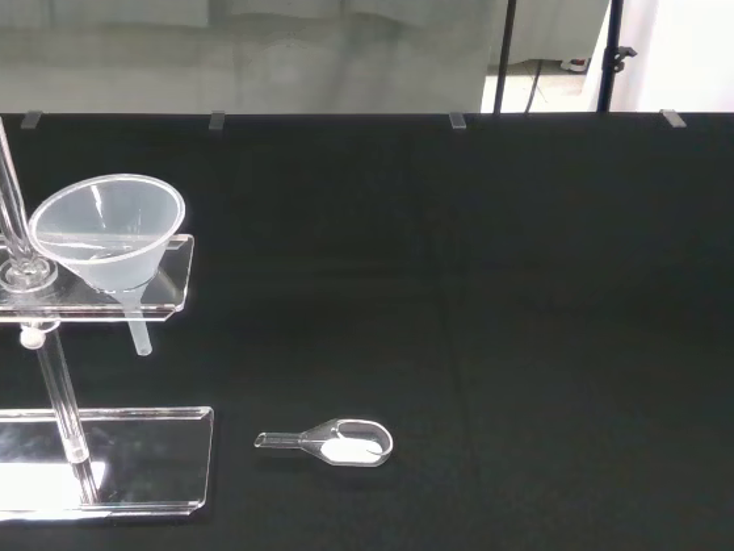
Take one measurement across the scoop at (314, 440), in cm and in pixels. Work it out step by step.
True span ≈ 10.6 cm
Edges: (257, 437), (393, 445)
Apparent span = sqrt((393 - 257)^2 + (445 - 437)^2) = 136 px
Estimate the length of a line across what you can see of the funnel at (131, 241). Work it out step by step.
True span ≈ 7.5 cm
Edges: (89, 284), (179, 194)
Apparent span = sqrt((179 - 89)^2 + (284 - 194)^2) = 127 px
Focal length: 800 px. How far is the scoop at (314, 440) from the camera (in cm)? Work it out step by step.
Depth = focal length * true span / apparent span = 800 * 10.6 / 136 = 62.4 cm
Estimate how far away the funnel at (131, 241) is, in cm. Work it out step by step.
Depth = focal length * true span / apparent span = 800 * 7.5 / 127 = 47.2 cm
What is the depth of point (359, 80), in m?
1.407
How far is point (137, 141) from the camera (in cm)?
97.9
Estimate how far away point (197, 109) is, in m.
1.385
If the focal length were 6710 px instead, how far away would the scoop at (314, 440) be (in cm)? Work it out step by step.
Depth = focal length * true span / apparent span = 6710 * 10.6 / 136 = 523.0 cm
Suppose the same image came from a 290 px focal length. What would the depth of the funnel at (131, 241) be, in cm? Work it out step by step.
Depth = focal length * true span / apparent span = 290 * 7.5 / 127 = 17.1 cm
